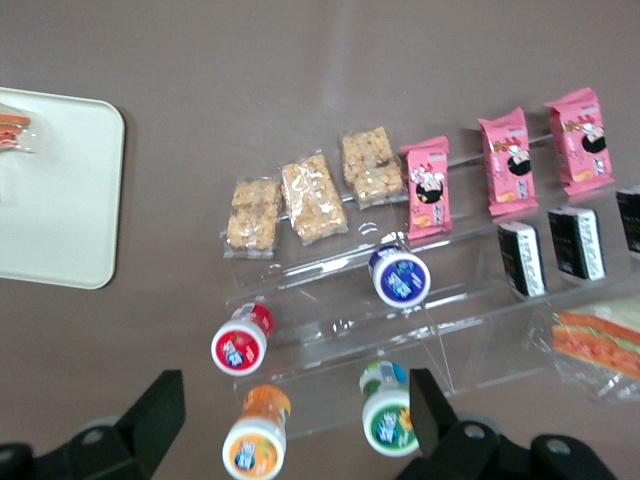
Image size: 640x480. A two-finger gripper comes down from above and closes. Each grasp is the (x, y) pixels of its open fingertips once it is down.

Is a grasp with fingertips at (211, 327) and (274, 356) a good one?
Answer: Yes

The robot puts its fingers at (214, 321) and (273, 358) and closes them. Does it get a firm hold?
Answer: Yes

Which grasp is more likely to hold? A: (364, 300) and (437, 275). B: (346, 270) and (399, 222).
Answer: A

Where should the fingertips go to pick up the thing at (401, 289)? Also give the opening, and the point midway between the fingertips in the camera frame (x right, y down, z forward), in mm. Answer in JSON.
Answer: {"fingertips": [[370, 297], [424, 251]], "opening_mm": 76, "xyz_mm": [78, 37, 412]}

